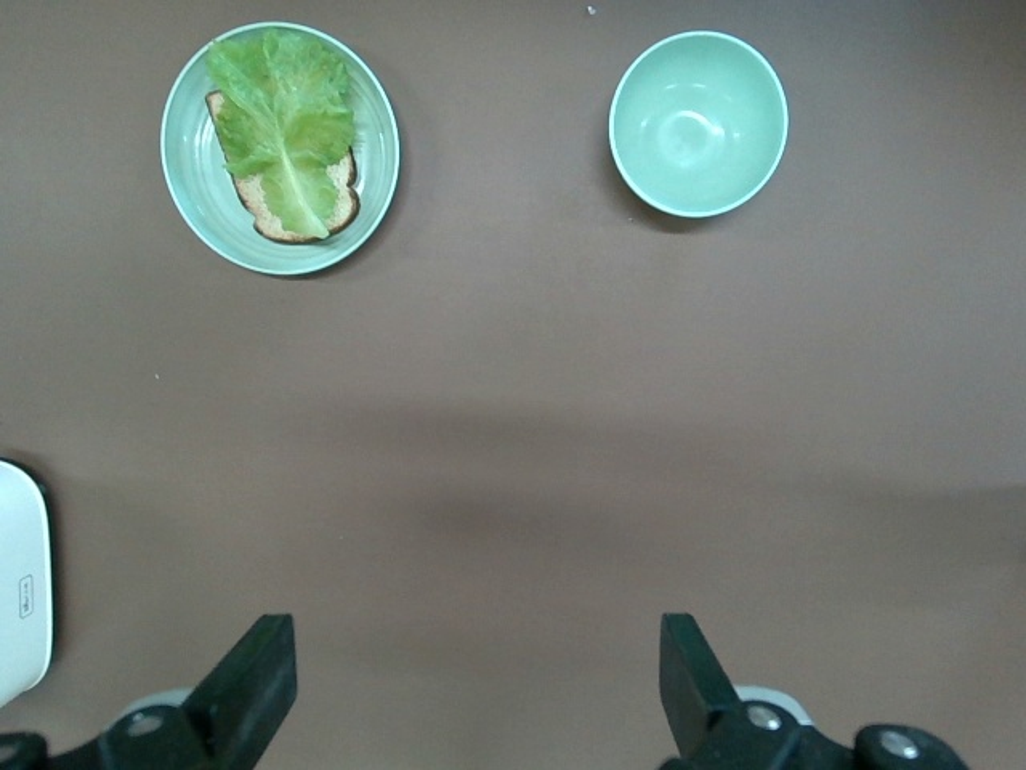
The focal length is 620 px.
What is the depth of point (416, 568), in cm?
58.3
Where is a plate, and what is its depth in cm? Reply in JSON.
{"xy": [201, 188], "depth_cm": 52.8}
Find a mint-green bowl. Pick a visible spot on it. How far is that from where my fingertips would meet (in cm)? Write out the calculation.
Where the fingertips would meet: pixel (479, 627), depth ≈ 16.4 cm
Mint-green bowl: pixel (699, 103), depth ≈ 49.8 cm
Ahead = object depth − fingertip depth = 49.8 − 16.4 = 33.4 cm
Right of the fingertips ≈ 15.7 cm
Down from the fingertips ≈ -29.5 cm
Distance = √(ahead² + right² + down²) = √(33.4² + 15.7² + (-29.5)²) = 47.2 cm
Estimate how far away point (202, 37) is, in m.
0.521
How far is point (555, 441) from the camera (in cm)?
55.9
